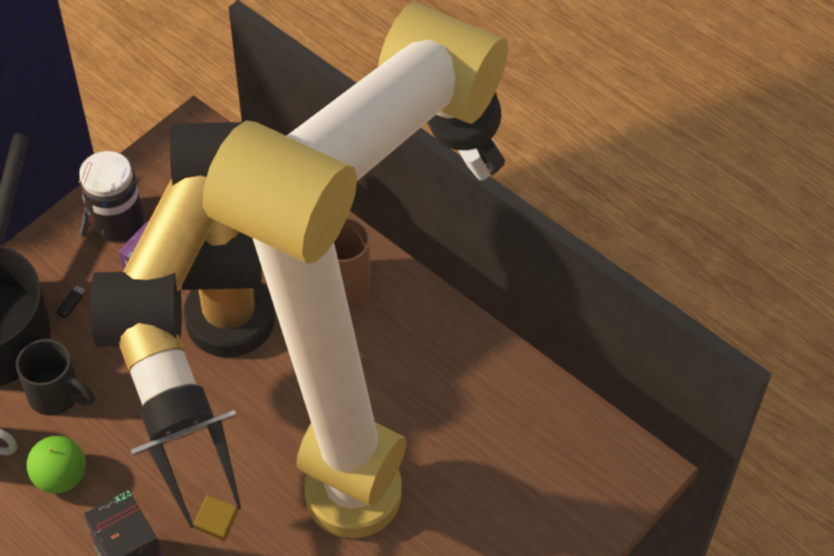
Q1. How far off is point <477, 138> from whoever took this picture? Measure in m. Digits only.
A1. 1.82

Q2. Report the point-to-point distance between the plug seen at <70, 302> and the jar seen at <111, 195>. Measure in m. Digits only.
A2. 0.16

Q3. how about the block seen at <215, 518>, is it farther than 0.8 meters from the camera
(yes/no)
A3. Yes.

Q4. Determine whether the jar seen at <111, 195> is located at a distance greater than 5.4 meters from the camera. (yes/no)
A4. No.

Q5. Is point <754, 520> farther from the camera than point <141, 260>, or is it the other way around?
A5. point <754, 520>

